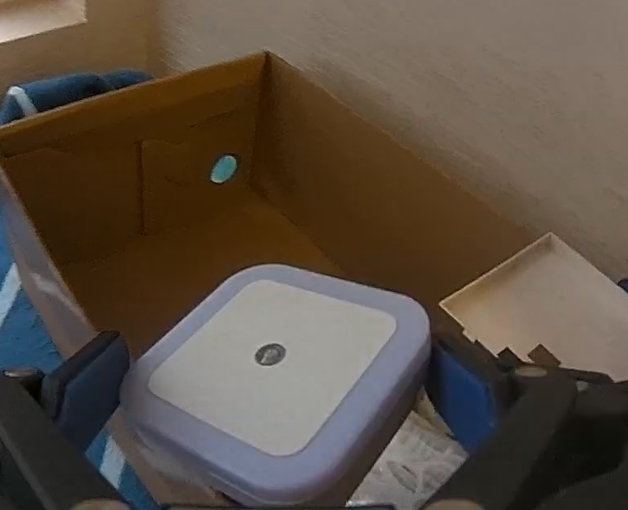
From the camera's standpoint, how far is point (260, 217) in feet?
1.569

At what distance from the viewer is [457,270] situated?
14.43 inches

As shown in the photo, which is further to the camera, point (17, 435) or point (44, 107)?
point (44, 107)

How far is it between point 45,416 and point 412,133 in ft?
1.183

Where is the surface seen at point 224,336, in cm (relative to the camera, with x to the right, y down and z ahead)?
(-2.0, 1.9, 13.8)

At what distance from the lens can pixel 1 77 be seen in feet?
1.606

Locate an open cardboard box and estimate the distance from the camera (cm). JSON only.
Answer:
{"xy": [101, 160], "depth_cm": 37.2}

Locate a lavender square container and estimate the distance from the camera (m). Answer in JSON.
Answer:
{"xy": [271, 355], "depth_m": 0.132}

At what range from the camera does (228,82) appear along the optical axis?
40.6 cm

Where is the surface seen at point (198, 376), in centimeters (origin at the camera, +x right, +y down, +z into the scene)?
(-2.5, 2.7, 13.0)

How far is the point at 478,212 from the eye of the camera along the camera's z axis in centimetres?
33.6

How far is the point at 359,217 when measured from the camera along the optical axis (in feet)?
1.368

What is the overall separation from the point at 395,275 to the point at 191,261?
0.147 m

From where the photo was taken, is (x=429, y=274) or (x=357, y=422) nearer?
(x=357, y=422)

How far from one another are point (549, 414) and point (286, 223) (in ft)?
1.315

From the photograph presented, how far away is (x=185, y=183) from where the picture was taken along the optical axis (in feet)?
1.441

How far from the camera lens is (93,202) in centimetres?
38.9

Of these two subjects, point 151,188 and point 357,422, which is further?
point 151,188

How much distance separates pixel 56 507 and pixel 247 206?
1.404 feet
